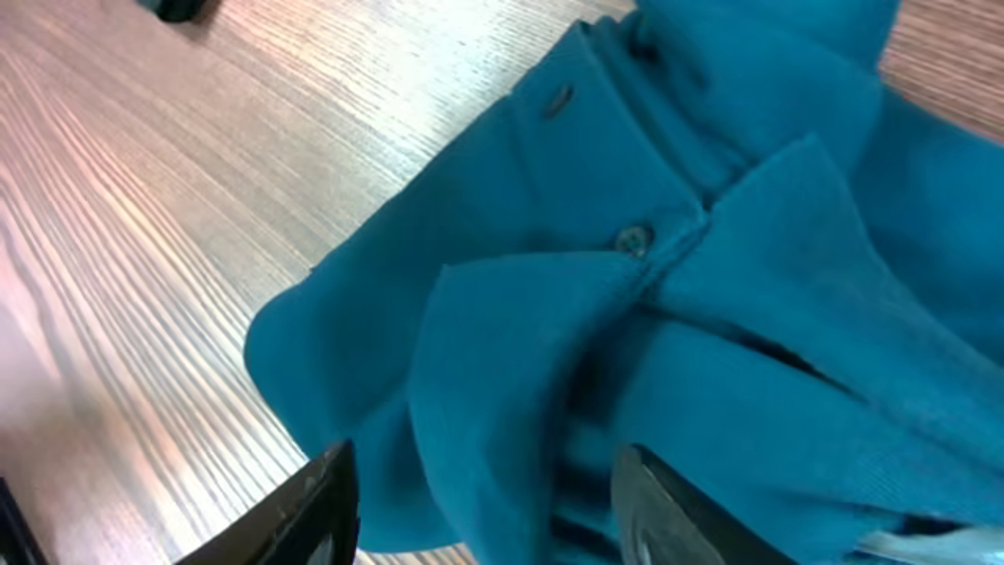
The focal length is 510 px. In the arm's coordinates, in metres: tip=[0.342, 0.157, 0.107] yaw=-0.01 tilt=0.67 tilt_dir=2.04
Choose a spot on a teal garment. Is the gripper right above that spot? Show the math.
Teal garment: pixel (678, 269)
Going straight down, the gripper lands at: (599, 410)
Error right in the picture ≈ 0.032 m
Error up in the picture ≈ 0.050 m
Picture right, in the arm's axes = (cos(yaw), sin(yaw)) = (cos(-0.01), sin(-0.01)) = (1.000, -0.010)
Picture up, in the arm's axes = (-sin(yaw), cos(yaw)) = (0.010, 1.000)
Move = error right * picture right + error up * picture up = 0.032 * (1.000, -0.010) + 0.050 * (0.010, 1.000) = (0.033, 0.050) m
New position = tip + move = (0.342, 0.157) + (0.033, 0.050) = (0.375, 0.207) m
Length of the move = sqrt(0.033^2 + 0.050^2) = 0.060 m
Lined up (within 0.02 m)? 0.060 >= 0.02, so no
